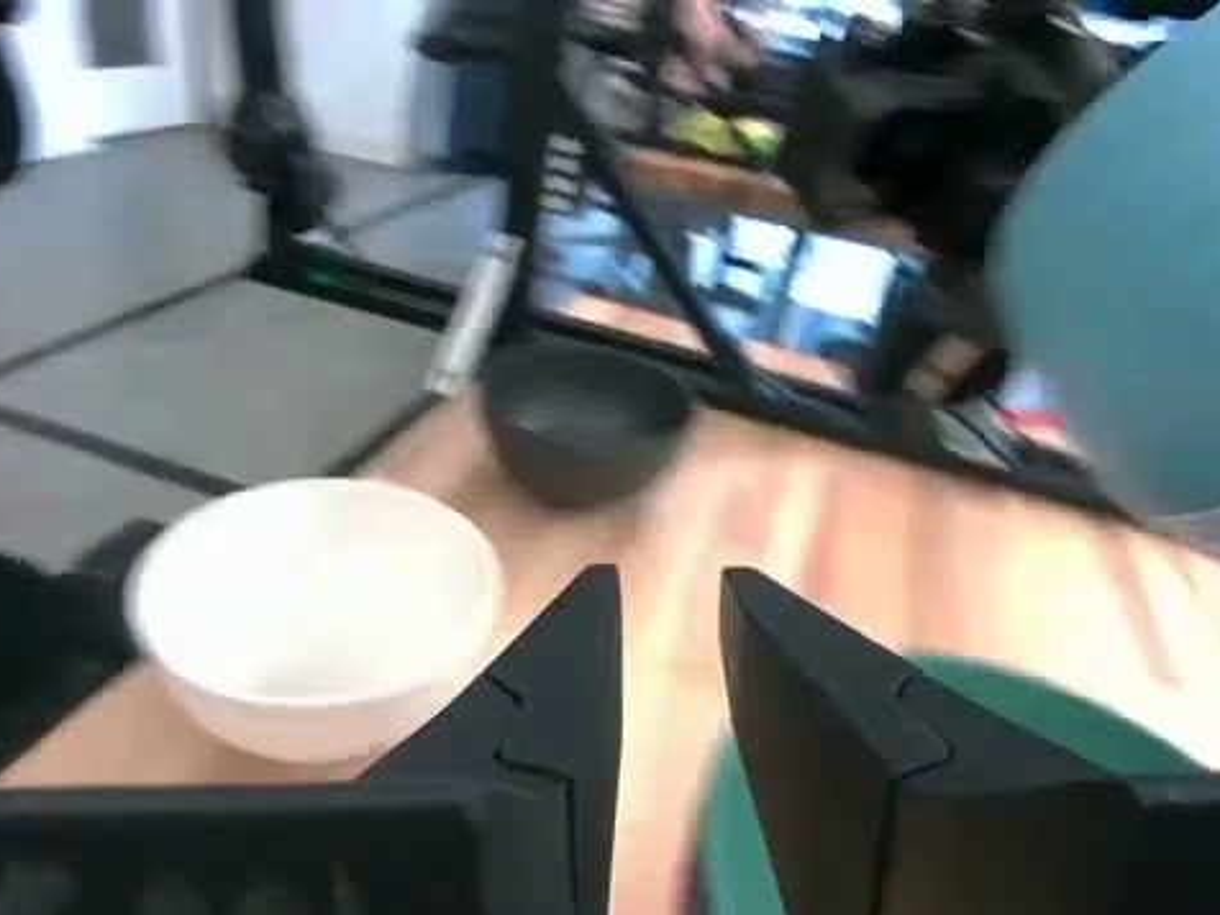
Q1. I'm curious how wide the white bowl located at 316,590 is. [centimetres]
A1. 14.1 centimetres

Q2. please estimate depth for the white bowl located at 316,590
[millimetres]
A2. 412 millimetres

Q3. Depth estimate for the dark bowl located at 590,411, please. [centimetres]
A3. 61.8 centimetres

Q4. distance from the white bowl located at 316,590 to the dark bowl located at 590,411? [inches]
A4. 10.4 inches

